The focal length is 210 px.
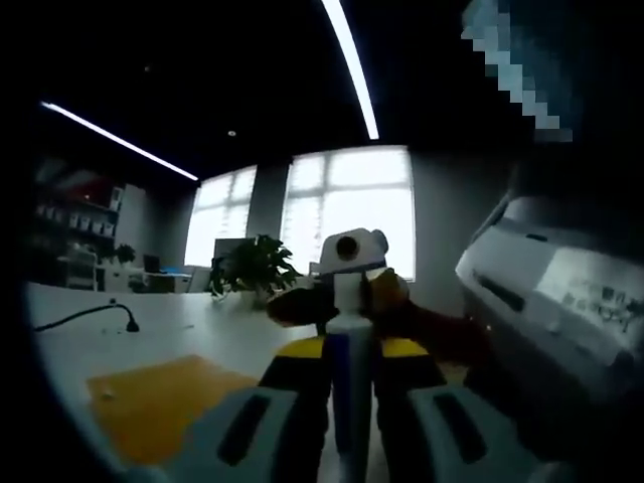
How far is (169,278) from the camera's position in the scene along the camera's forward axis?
7.116 ft

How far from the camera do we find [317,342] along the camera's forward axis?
0.10 m

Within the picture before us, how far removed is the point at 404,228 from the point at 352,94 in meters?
1.96

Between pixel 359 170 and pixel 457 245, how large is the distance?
5.615ft

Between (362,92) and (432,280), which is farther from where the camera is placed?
(432,280)

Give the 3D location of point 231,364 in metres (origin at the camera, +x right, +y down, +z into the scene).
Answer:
(-0.209, 0.221, 0.314)

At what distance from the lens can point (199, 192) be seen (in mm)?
3884

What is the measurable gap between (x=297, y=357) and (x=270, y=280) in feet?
3.40

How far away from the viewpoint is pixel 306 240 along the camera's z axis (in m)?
2.99

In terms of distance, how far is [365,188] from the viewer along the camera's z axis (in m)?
2.88

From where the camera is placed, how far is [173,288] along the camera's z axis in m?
2.20

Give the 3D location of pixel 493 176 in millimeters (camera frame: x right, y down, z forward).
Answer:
(2094, -988, 2277)

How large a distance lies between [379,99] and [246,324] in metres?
2.92

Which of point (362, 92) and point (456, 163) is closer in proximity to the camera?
point (362, 92)

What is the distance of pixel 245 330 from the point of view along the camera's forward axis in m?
0.56

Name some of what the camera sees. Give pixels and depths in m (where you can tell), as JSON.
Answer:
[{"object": "yellow-brown small board", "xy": [161, 397]}, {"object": "toothpaste", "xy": [348, 342], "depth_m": 0.095}, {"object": "white table", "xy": [191, 332], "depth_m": 0.423}]

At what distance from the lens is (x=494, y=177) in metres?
2.27

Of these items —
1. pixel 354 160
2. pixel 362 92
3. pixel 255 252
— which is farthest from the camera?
pixel 354 160
